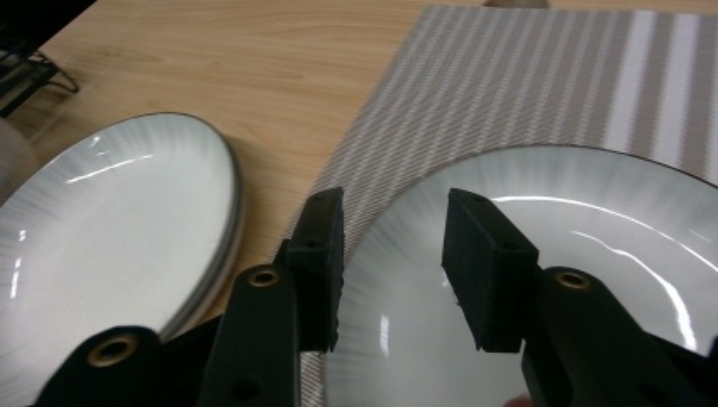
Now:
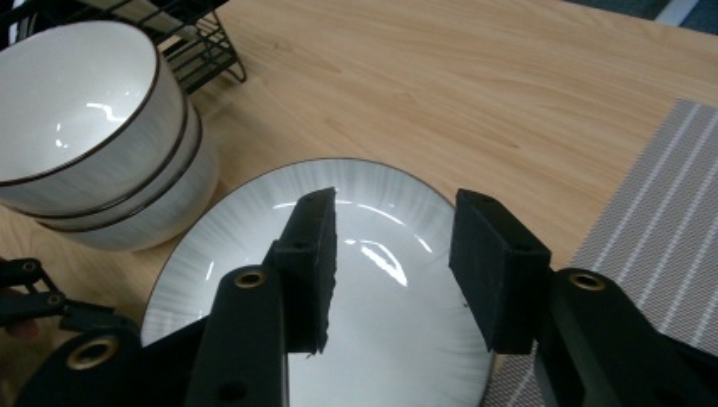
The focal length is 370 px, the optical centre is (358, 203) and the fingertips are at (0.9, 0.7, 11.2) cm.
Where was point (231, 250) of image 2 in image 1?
[50, 225]
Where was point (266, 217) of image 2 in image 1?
[80, 189]
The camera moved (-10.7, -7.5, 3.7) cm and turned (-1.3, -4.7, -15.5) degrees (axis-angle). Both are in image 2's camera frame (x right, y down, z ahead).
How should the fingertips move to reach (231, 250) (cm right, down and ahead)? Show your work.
Same point in image 1: (50, 225)
Lens distortion: small
With the camera's turn undone = (50, 225) rotated by (1.3, 4.7, 15.5) degrees = (104, 141)
Parallax in x = 104 - 231 = -127 px
Pixels from centre = 104 - 358 = -254 px
Depth = (focal length * move right - pixels from centre * move ahead) / parallax = (370 * (-10.7) - (-254) * 3.7) / (-127) = (-3959 - (-939.8)) / (-127) = -3019.2 / (-127) = 23.8 cm
Right of the camera = (x - centre x) * depth / focal length = (231 - 358) * 23.8 / 370 = -8.2 cm
Down from the camera = (y - centre y) * depth / focal length = (250 - 203) * 23.8 / 370 = 3.0 cm
From the fingertips = (right, down, depth) - fingertips = (-8.2, 3.0, 23.8) - (0.9, 0.7, 11.2) = (-9.1, 2.3, 12.6) cm
Between the fingers? no
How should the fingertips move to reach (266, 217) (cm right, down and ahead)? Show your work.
Same point in image 1: (80, 189)
Lens distortion: small
With the camera's turn undone = (80, 189) rotated by (1.3, 4.7, 15.5) degrees = (138, 116)
Parallax in x = 138 - 266 = -128 px
Pixels from centre = 138 - 358 = -220 px
Depth = (focal length * move right - pixels from centre * move ahead) / parallax = (370 * (-10.7) - (-220) * 3.7) / (-128) = (-3959 - (-814)) / (-128) = -3145 / (-128) = 24.6 cm
Right of the camera = (x - centre x) * depth / focal length = (266 - 358) * 24.6 / 370 = -6.1 cm
Down from the camera = (y - centre y) * depth / focal length = (217 - 203) * 24.6 / 370 = 0.9 cm
From the fingertips = (right, down, depth) - fingertips = (-6.1, 0.9, 24.6) - (0.9, 0.7, 11.2) = (-7.0, 0.2, 13.4) cm
Between the fingers? no
